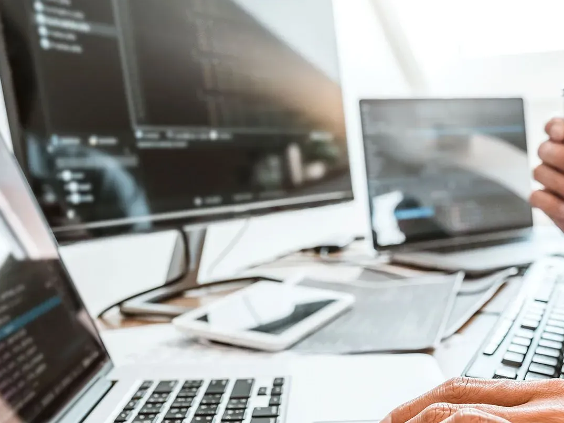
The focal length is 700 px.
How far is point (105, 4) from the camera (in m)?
0.688
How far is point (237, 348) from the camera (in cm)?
64.2
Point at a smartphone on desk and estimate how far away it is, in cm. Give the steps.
Position in the image: (266, 316)
Opposite edges: (173, 324), (352, 304)
Size in pixels = √((352 - 173)² + (324 - 304)²) = 180 px
Physical size ≈ 17.8 cm
Depth = focal length · physical size / size in pixels = 700 · 17.8 / 180 = 69.2 cm
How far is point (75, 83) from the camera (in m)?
0.663
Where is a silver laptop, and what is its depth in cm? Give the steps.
Position in the image: (451, 183)
Opposite edges: (371, 101), (528, 262)
Size in pixels = √((528 - 371)² + (262 - 101)²) = 225 px
Physical size ≈ 33.0 cm
Depth = focal length · physical size / size in pixels = 700 · 33.0 / 225 = 102.7 cm
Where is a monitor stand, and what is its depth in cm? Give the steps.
Position in the image: (180, 276)
Opposite edges: (130, 315), (206, 234)
Size in pixels = √((206 - 130)² + (315 - 234)²) = 111 px
Physical size ≈ 13.8 cm
Depth = focal length · physical size / size in pixels = 700 · 13.8 / 111 = 87.0 cm
